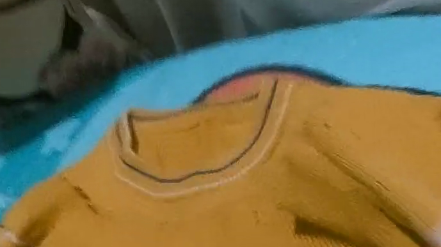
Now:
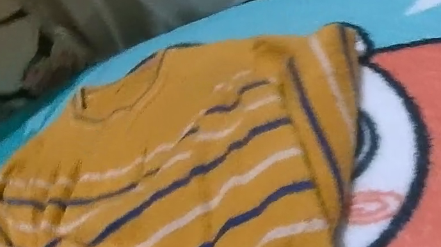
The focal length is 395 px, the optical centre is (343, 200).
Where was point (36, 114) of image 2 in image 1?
[58, 126]
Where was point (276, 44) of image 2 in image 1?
out of view
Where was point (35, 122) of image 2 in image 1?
[58, 139]
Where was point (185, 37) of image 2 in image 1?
[297, 57]
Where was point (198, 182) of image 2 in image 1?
out of view
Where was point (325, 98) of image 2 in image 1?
out of view
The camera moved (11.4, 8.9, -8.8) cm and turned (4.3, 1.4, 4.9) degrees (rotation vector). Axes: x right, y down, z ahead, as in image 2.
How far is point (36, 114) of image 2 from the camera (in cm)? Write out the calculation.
In image 1: (58, 126)
Lens distortion: too large to triangulate
Depth by eye ≈ 40.4 cm
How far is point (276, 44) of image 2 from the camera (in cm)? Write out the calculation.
In image 1: out of view, so can't triangulate
Depth by eye ≈ 27.9 cm
